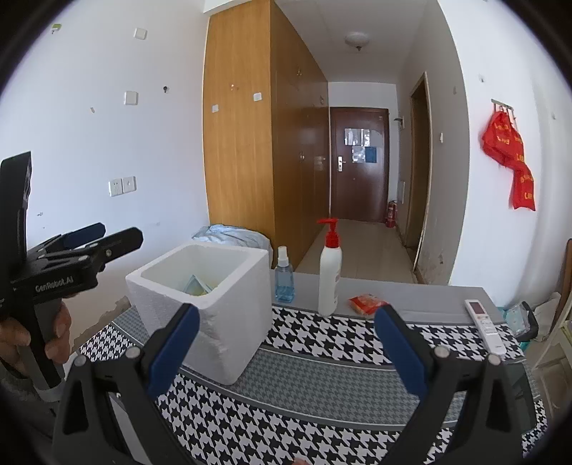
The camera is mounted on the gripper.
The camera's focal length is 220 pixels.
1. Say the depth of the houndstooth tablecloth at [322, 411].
The houndstooth tablecloth at [322, 411] lies at roughly 0.233 m from the camera.
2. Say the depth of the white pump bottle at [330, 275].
The white pump bottle at [330, 275] lies at roughly 0.402 m from the camera.
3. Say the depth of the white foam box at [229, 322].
The white foam box at [229, 322] lies at roughly 0.260 m from the camera.
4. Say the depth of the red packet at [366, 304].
The red packet at [366, 304] lies at roughly 0.428 m from the camera.
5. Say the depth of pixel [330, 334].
Pixel [330, 334] lies at roughly 0.385 m from the camera.
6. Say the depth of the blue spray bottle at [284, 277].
The blue spray bottle at [284, 277] lies at roughly 0.475 m from the camera.
